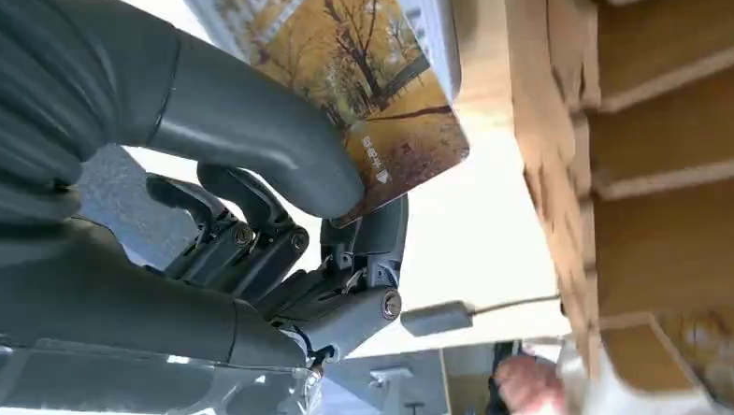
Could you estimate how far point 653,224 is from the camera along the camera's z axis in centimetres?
15.6

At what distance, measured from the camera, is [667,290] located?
5.49 inches

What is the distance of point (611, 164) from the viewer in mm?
117

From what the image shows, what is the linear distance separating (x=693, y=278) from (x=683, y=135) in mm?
56

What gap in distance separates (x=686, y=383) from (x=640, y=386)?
0.014 meters

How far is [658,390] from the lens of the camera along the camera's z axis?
0.145 metres

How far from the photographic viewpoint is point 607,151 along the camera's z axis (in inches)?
4.73

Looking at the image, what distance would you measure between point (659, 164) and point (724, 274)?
59 millimetres

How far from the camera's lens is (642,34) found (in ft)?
0.365

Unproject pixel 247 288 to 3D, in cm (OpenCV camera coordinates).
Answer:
(-4.3, 2.9, 14.3)

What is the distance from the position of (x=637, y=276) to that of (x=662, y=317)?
0.054ft

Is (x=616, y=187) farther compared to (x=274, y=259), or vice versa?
(x=274, y=259)

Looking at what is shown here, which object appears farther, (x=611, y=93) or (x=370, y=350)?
(x=370, y=350)

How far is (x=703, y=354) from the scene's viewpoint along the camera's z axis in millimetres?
121

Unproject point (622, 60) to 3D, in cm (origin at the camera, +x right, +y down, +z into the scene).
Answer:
(6.9, -4.0, 11.0)

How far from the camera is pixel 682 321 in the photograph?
13.2 centimetres

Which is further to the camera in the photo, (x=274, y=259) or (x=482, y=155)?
(x=482, y=155)
